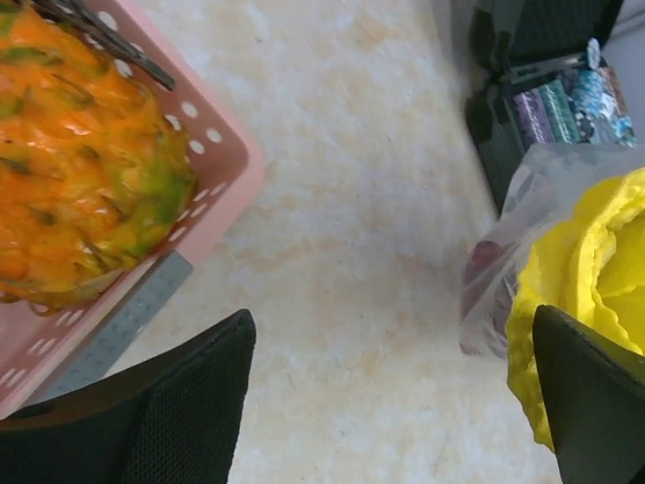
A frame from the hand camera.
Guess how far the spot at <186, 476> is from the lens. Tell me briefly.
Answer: Seen from the camera, the spot at <186, 476> lies at a depth of 4.1 inches.
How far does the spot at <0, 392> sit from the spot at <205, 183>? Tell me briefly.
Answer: From the spot at <205, 183> to the spot at <0, 392> it is 4.5 inches.
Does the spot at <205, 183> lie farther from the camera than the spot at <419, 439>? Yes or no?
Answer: No
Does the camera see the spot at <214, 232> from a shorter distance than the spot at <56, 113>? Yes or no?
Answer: No
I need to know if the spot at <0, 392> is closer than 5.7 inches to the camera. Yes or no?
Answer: No
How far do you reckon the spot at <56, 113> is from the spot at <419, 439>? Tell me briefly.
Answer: The straight-line distance between the spot at <56, 113> and the spot at <419, 439> is 12.9 inches.
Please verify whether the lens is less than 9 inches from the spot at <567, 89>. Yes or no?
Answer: No
